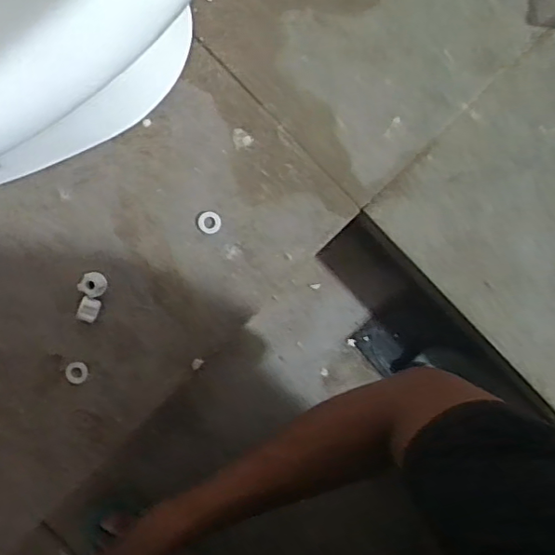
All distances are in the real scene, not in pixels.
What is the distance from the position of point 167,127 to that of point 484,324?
0.36 metres

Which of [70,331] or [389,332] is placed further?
[389,332]

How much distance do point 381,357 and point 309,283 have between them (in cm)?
11.9

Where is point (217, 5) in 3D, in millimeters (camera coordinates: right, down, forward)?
(-55, -249, 517)

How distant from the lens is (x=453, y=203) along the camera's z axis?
547 mm

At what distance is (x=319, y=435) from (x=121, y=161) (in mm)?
322

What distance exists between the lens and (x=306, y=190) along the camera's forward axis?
1.755 feet

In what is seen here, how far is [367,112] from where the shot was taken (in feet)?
1.76

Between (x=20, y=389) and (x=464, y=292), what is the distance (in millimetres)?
440

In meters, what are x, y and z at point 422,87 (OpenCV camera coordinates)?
(0.134, -0.176, 0.524)

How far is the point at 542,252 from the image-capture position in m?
0.56

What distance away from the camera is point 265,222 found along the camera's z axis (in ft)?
1.76

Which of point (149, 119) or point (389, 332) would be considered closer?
point (149, 119)

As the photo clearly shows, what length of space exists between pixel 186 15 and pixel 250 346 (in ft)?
1.12

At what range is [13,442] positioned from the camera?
0.56 m

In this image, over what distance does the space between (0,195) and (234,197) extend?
219 millimetres

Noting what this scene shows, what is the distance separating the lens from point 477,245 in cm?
56.8

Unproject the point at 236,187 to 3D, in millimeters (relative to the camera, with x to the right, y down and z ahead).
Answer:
(-39, -85, 534)

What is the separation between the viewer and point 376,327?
634 mm

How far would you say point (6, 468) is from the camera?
1.844 feet

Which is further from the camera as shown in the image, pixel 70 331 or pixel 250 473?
pixel 250 473
